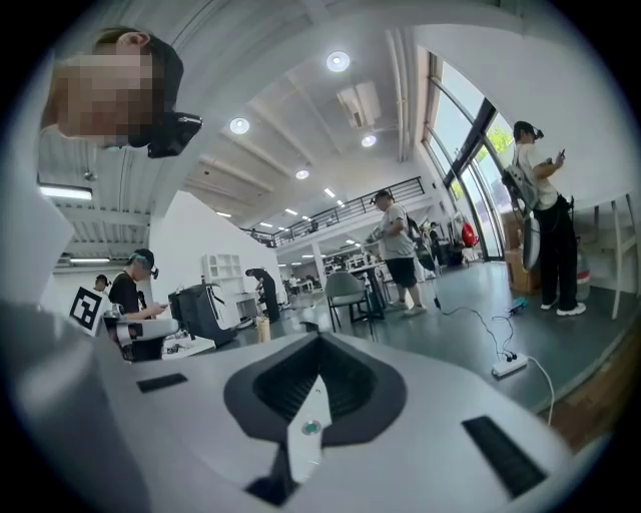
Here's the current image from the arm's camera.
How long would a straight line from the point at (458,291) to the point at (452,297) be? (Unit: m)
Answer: 0.30 meters
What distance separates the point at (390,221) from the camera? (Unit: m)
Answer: 1.65 meters
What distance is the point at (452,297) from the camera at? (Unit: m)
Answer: 1.81 meters
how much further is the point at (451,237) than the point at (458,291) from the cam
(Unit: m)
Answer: 1.71 meters
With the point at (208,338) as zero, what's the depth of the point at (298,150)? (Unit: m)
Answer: 3.76 meters
